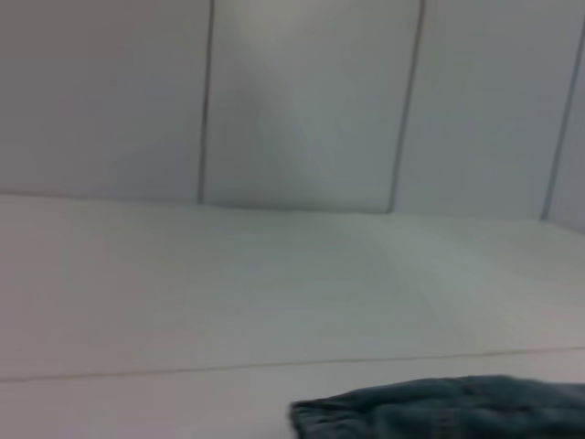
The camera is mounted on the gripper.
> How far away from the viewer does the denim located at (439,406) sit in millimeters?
about 352 mm
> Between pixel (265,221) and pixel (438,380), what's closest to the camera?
pixel (438,380)
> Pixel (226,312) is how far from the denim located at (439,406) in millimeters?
about 253 mm
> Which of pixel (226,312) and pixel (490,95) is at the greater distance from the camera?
pixel (490,95)
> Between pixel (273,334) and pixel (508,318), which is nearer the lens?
pixel (273,334)
